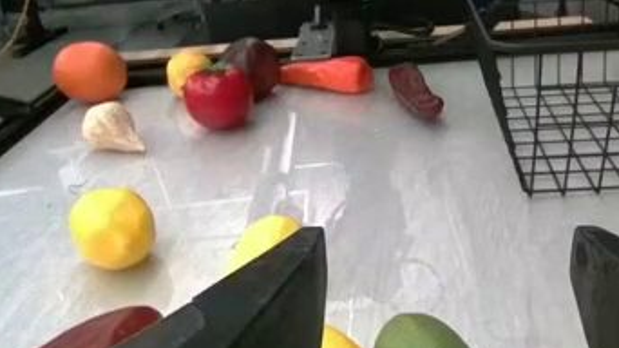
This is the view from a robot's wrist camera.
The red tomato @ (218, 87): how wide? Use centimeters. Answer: 6.5
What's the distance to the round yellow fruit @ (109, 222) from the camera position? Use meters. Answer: 0.371
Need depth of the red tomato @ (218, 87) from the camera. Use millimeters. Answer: 575
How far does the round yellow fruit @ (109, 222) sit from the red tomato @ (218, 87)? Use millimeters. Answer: 232
